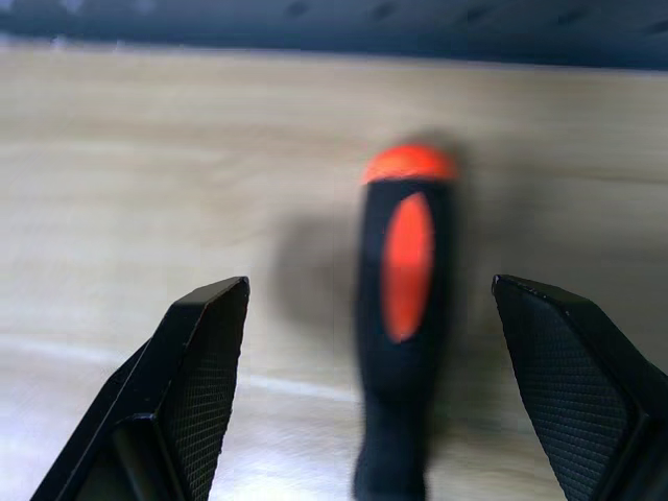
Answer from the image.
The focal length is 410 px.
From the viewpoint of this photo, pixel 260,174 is 12.9 cm away.
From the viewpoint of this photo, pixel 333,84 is 13.0 cm away.
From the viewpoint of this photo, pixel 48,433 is 12.6 cm away.
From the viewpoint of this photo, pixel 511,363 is 10.0 cm away.
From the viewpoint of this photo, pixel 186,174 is 13.3 cm away.
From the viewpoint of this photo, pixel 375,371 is 9.8 cm away.
